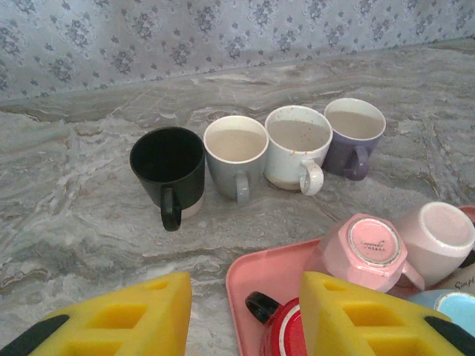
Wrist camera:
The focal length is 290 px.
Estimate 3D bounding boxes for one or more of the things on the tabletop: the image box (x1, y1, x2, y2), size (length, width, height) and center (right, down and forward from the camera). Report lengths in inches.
black mug: [130, 127, 205, 231]; [4.6, 3.4, 4.0]; [-2.9, 0.5, 14.8] in
gray mug: [203, 116, 269, 206]; [4.3, 3.2, 4.0]; [-0.2, -0.3, 15.3] in

